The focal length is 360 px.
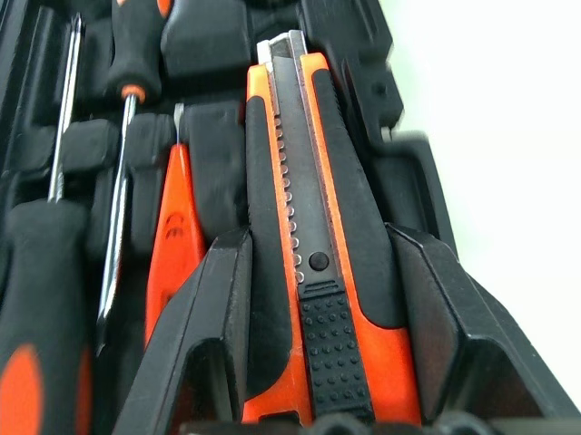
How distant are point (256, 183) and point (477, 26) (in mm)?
122

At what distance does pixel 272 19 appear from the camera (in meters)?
0.139

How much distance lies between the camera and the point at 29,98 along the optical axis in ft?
0.422

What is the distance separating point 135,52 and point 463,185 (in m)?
0.129

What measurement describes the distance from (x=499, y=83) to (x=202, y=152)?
0.384ft

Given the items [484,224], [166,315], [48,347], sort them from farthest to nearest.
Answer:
[484,224] > [48,347] > [166,315]

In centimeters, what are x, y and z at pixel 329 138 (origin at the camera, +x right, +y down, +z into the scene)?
(1.3, -2.7, 11.6)

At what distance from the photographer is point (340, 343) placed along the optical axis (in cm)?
8.5

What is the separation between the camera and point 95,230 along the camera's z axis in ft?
0.351

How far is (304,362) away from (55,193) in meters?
0.092

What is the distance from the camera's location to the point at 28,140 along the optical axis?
0.398ft

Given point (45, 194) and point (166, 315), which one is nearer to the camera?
point (166, 315)

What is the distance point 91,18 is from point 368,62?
0.398ft

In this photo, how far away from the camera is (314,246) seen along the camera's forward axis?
102 millimetres

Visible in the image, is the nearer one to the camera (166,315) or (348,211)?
(166,315)

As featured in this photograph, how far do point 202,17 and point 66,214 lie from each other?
0.288ft

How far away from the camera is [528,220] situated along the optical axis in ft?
0.381

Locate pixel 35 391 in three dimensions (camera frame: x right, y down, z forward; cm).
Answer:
(-6.1, 4.1, 8.5)

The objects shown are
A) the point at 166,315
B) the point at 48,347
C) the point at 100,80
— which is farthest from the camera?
the point at 100,80

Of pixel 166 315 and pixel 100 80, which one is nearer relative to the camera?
pixel 166 315

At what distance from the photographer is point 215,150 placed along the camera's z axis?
0.109m

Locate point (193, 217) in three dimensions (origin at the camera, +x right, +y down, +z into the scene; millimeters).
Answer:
(-27, -1, 103)

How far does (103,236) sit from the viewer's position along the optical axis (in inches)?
4.19
